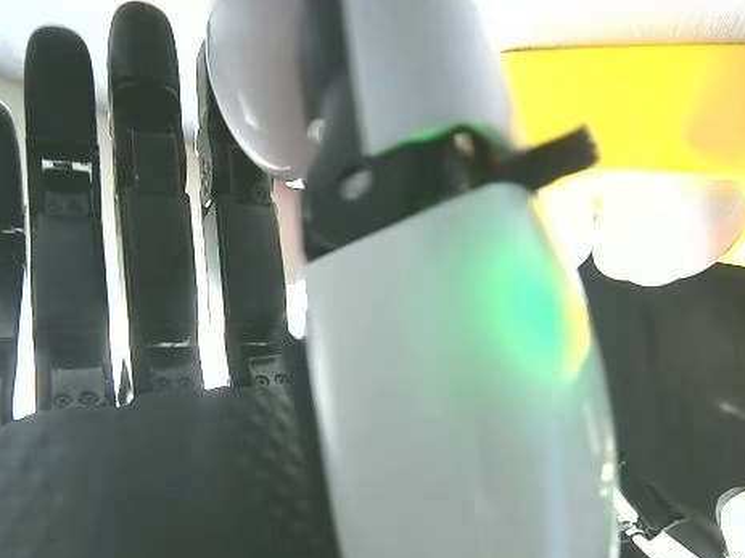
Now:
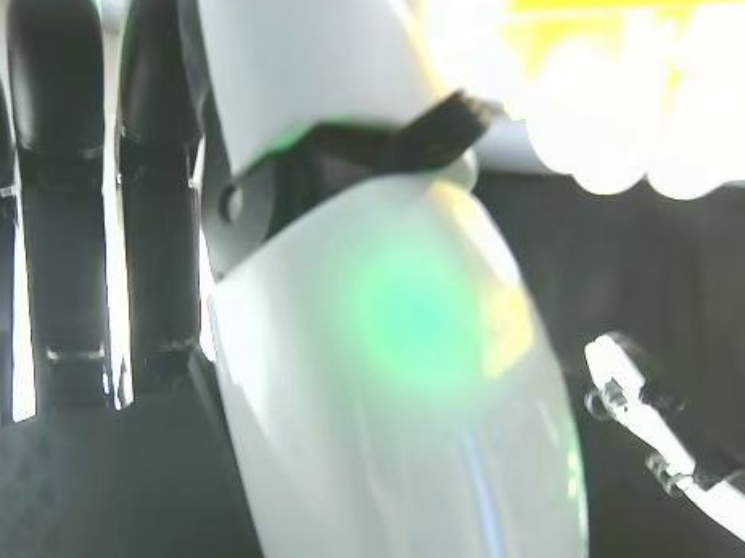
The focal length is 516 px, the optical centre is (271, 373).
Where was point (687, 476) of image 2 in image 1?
[633, 525]
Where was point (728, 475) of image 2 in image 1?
[668, 525]
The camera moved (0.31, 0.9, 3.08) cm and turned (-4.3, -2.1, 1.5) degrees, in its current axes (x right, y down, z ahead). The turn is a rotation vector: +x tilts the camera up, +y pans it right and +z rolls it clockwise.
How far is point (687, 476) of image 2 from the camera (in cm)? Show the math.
In image 1: (633, 525)
Lens distortion: too large to triangulate
Depth ≈ 30.8 cm
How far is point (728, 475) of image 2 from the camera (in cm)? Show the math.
In image 1: (668, 525)
Lens distortion: too large to triangulate
Depth ≈ 29.6 cm
